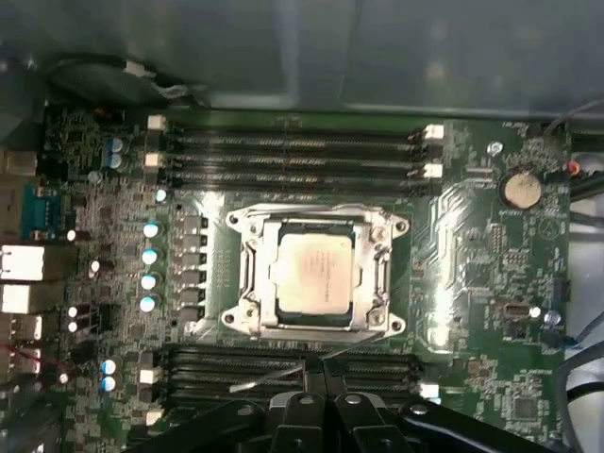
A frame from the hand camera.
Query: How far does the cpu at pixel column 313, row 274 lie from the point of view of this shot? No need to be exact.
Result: 206 mm
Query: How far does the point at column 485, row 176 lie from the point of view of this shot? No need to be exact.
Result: 213 mm
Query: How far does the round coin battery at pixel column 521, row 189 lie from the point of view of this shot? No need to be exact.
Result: 207 mm
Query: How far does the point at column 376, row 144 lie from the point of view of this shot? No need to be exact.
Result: 212 mm
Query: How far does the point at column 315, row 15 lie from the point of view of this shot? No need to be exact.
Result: 126 mm
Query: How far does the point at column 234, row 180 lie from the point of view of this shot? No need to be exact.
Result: 214 mm
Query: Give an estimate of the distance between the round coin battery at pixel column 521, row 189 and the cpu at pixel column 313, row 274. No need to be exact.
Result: 125 mm
